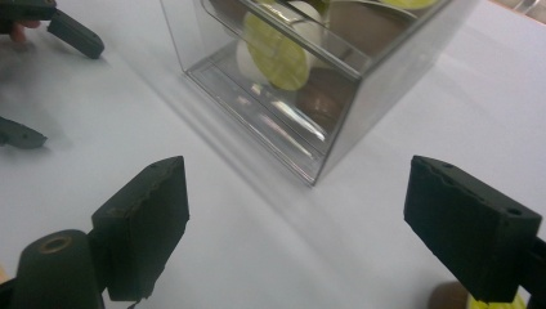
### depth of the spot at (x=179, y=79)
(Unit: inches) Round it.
10 in

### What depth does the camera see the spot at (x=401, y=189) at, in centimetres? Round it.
21 cm

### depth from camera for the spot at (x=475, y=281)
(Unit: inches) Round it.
3 in

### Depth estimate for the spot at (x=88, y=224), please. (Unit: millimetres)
185 mm

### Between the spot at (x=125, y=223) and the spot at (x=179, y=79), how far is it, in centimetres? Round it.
21 cm

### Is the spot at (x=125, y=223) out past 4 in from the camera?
no

